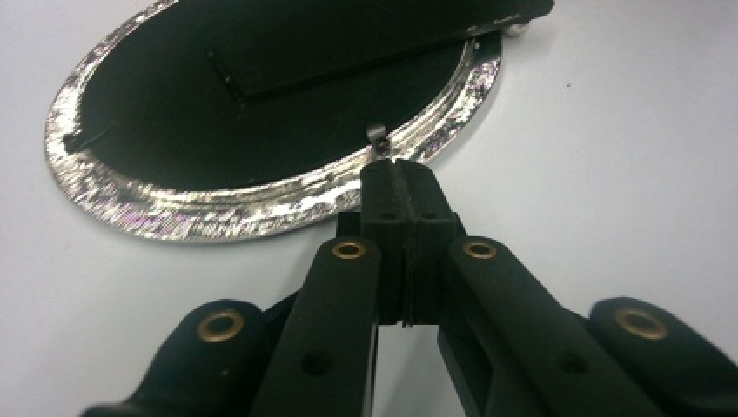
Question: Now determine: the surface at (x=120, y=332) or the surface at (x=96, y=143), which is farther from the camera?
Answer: The farther one is the surface at (x=96, y=143).

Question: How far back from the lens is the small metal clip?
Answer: 119 mm or so.

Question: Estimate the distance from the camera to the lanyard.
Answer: There isn't a lanyard in this view.

